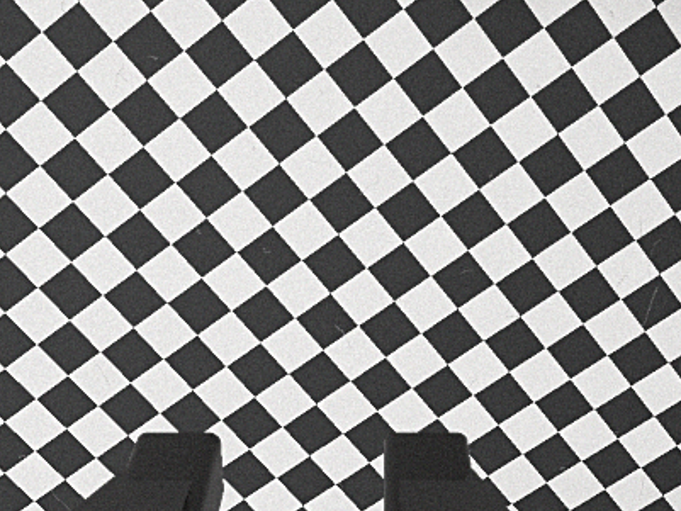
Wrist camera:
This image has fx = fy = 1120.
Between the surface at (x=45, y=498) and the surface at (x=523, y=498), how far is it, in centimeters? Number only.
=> 12.1
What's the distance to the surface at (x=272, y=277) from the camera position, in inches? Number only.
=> 10.2
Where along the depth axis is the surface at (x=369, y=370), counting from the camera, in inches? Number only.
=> 10.6
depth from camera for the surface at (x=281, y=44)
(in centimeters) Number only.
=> 23.8
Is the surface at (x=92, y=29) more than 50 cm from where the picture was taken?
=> No
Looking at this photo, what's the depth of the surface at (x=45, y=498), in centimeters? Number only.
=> 28.5
